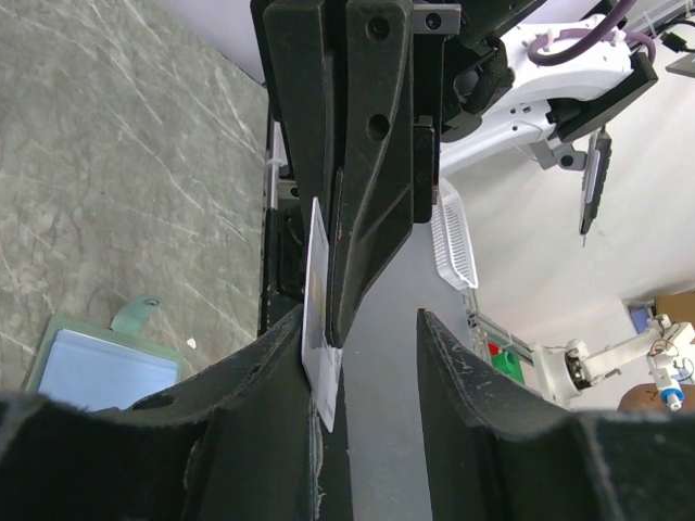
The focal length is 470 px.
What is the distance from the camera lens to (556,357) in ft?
3.506

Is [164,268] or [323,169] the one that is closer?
[323,169]

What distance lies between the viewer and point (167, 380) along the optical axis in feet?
1.280

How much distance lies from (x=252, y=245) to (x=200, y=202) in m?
0.074

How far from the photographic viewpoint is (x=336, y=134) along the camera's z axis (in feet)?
0.583

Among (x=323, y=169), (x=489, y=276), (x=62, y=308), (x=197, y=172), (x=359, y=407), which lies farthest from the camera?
(x=489, y=276)

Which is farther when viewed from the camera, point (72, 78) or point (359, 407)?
point (359, 407)

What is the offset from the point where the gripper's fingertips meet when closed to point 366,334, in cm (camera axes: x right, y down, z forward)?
(2.1, 8.4, 49.7)

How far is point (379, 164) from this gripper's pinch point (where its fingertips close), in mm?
58

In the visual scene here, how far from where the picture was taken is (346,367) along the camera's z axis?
22.94 inches

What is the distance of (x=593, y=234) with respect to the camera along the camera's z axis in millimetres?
1647

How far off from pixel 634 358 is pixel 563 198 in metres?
0.576

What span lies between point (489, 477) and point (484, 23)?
243mm

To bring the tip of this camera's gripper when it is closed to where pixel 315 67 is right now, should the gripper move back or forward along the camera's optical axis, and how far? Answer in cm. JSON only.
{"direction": "forward", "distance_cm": 2.0}

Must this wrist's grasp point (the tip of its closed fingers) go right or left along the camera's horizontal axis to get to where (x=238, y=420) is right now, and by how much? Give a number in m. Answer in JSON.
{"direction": "left", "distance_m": 0.023}

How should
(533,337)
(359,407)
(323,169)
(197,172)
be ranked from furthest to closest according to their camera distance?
(533,337), (359,407), (197,172), (323,169)

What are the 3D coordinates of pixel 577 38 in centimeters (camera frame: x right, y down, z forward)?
(19.0, -18.4, 37.1)

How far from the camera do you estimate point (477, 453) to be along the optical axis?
0.051 meters

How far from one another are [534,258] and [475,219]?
1.519 feet

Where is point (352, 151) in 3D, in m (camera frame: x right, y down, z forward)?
(0.002, -0.040, 0.172)

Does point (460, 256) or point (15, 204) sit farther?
point (460, 256)

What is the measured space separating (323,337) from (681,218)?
6.195 ft

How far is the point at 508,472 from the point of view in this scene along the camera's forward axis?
48 mm

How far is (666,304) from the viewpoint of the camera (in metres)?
2.280

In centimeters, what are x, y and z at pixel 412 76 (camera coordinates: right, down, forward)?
(2.6, -7.2, 18.2)

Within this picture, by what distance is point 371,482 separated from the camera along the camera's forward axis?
1.733 ft

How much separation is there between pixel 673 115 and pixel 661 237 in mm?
772
